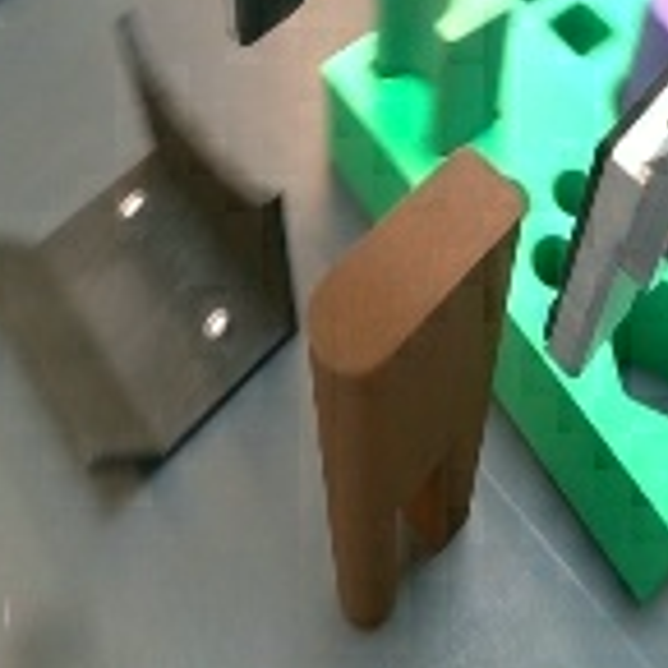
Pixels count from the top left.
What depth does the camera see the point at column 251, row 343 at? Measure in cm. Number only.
34.1
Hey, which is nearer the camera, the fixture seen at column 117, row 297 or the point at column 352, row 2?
fixture seen at column 117, row 297
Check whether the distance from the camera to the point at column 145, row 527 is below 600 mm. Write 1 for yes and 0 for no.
1
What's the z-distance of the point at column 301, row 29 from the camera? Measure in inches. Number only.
17.5
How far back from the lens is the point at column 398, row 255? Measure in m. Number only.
0.178
